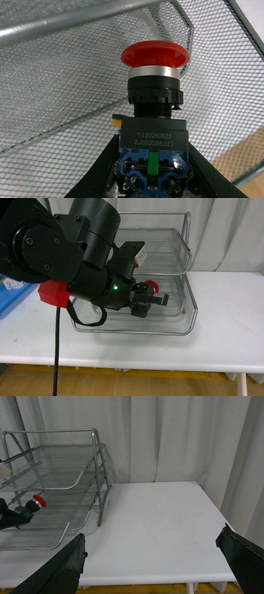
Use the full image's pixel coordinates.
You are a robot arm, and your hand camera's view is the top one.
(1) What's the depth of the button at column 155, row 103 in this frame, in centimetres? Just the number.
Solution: 7.9
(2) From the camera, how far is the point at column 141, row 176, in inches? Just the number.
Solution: 2.9
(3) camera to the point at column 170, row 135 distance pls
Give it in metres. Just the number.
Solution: 0.076
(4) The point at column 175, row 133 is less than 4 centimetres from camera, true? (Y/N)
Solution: N
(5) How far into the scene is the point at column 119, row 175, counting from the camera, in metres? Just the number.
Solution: 0.077
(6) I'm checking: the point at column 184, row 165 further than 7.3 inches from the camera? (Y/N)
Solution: N
